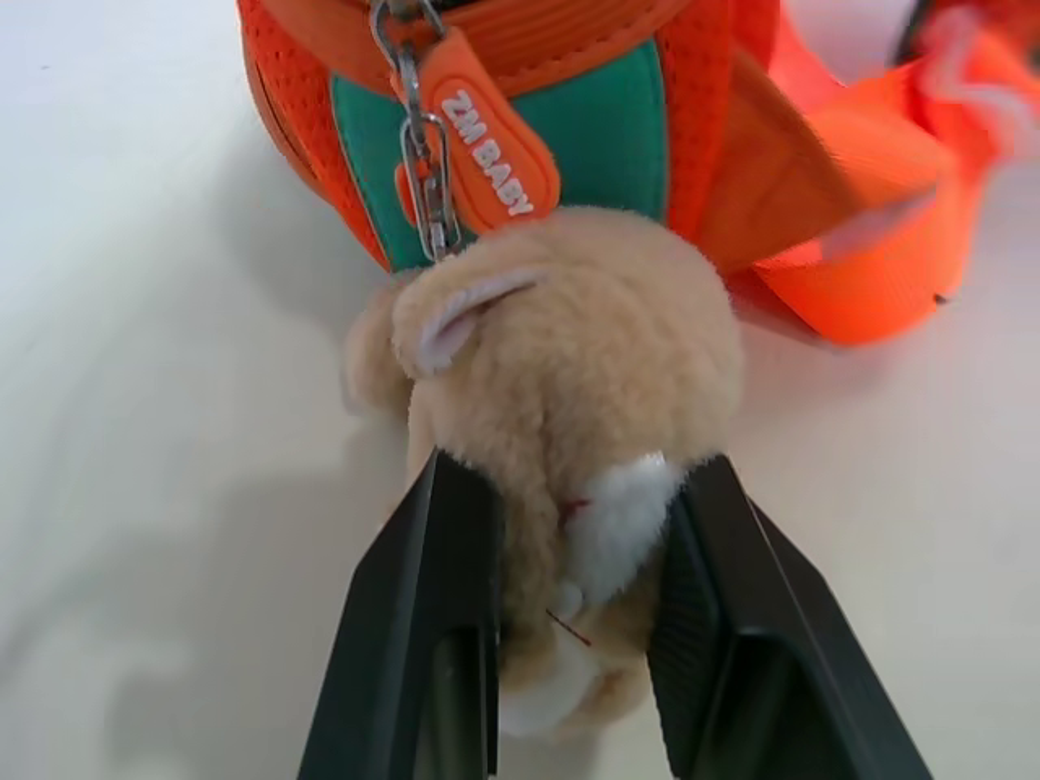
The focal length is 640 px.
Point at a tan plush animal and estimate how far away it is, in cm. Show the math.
Position in the image: (553, 407)
Opposite edges: (487, 236), (657, 603)
Size in the image = √((657 - 487)² + (603 - 236)²) = 404 px
Real size ≈ 5.0 cm
Depth = focal length · real size / size in the image = 640 · 5.0 / 404 = 7.9 cm
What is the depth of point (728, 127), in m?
0.105
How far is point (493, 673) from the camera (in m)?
0.063
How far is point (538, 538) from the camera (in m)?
0.072
